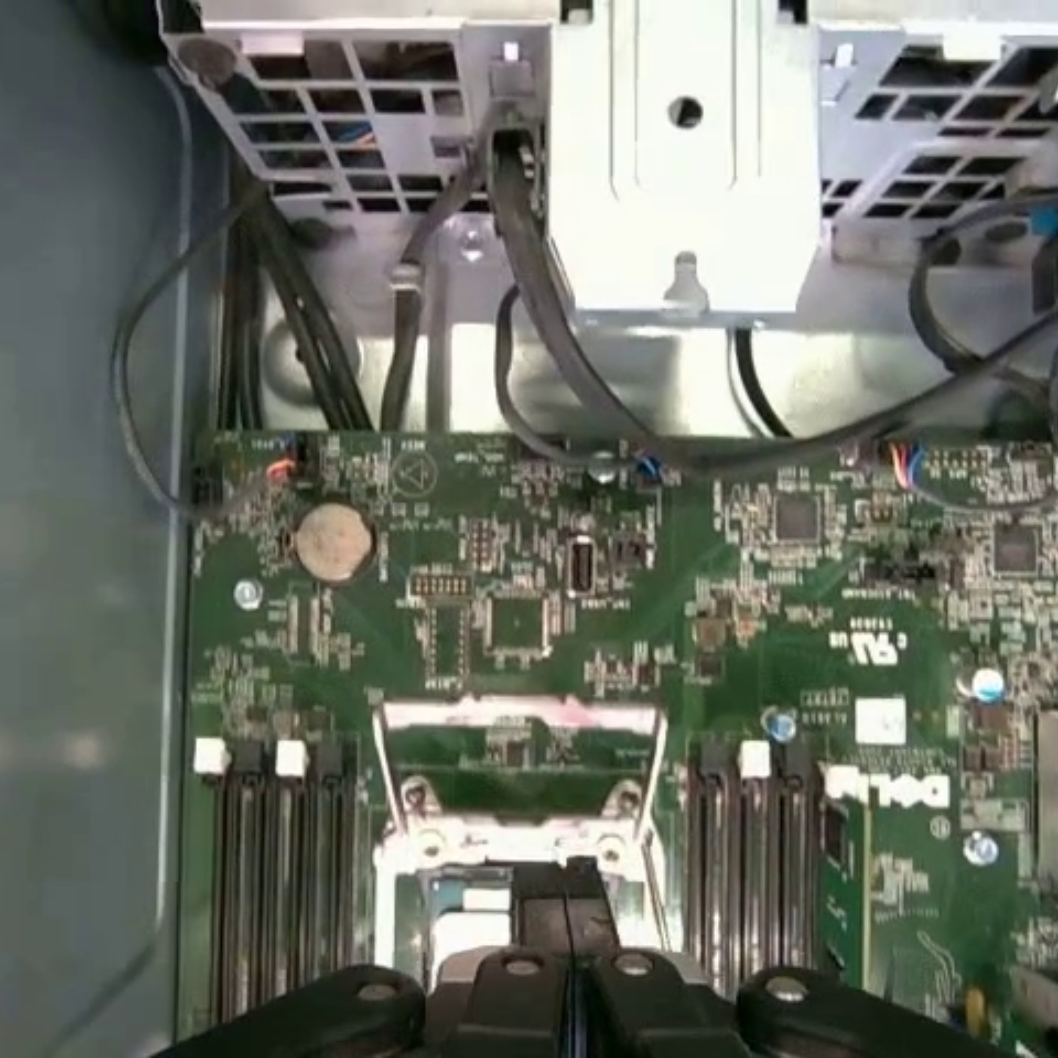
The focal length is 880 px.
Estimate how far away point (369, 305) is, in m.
0.26
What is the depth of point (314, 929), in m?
0.23
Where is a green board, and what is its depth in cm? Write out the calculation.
Pixel: (554, 640)
Endpoints: (188, 732), (1041, 746)
Span in the image = √((1041 − 188)² + (746 − 732)²) = 853 px
Real span ≈ 22.6 cm
Depth = focal length × real span / span in the image = 880 × 22.6 / 853 = 23.3 cm
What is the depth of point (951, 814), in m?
0.23
